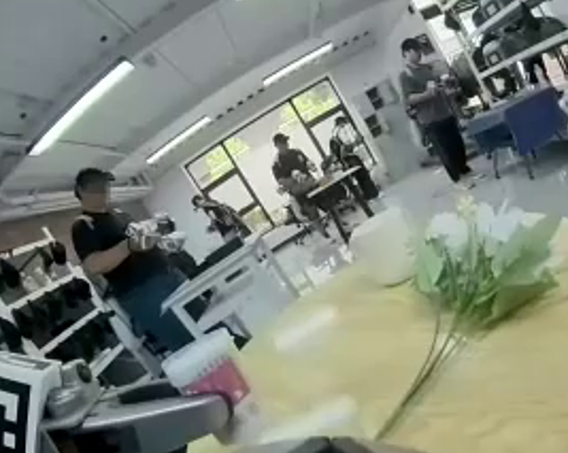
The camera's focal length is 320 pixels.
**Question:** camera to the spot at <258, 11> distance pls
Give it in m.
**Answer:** 3.429

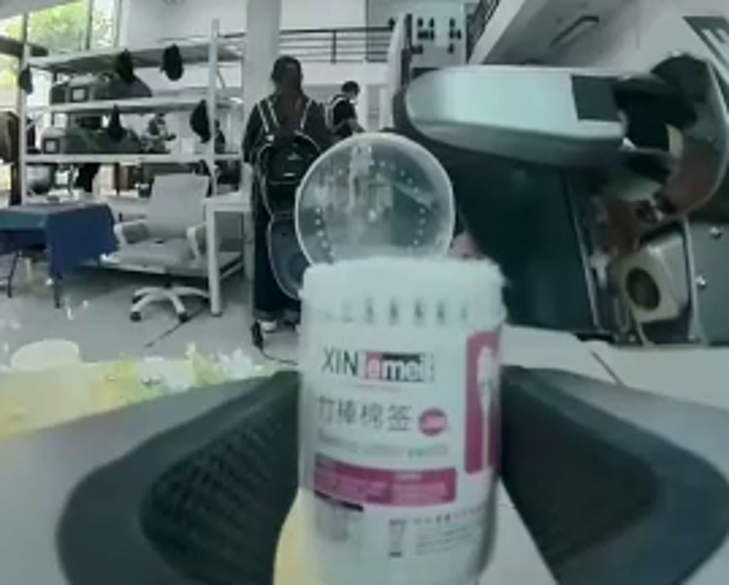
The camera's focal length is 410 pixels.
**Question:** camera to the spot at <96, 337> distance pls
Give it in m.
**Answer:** 2.224

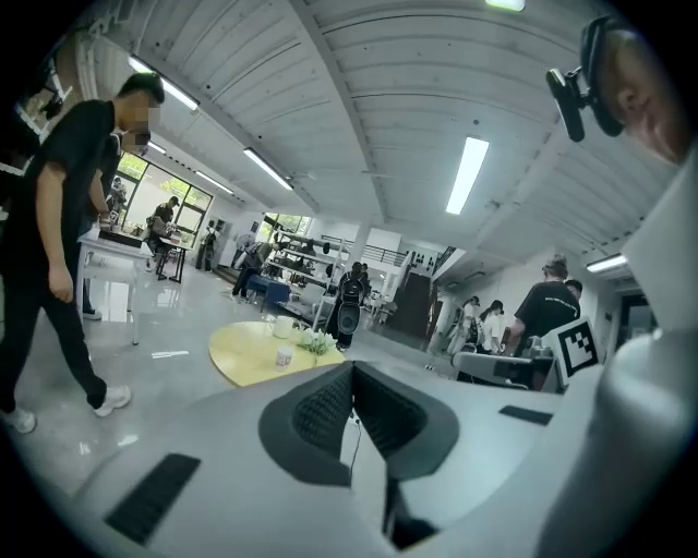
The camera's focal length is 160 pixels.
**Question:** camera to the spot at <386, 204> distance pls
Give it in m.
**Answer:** 3.084

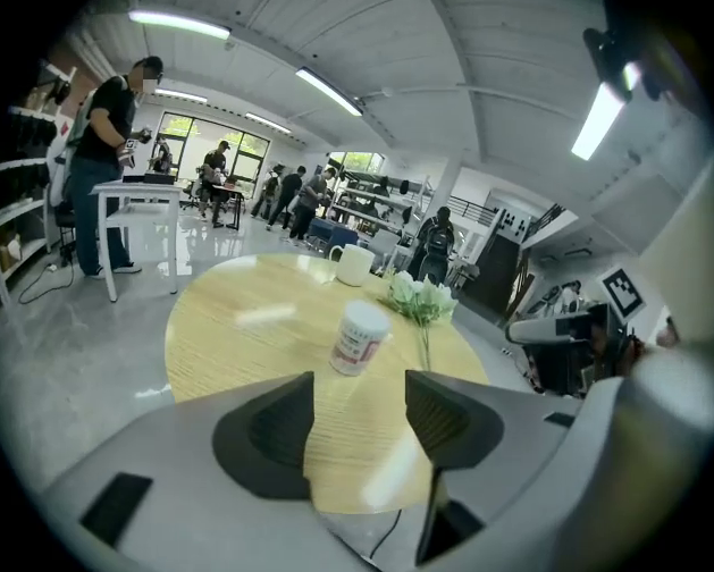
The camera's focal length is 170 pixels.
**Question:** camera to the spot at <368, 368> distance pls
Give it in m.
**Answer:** 0.207

